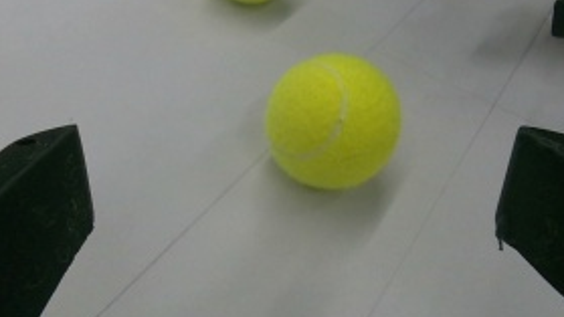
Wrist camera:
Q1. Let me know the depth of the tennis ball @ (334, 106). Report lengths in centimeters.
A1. Around 18.9 cm.

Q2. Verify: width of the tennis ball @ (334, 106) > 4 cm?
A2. yes

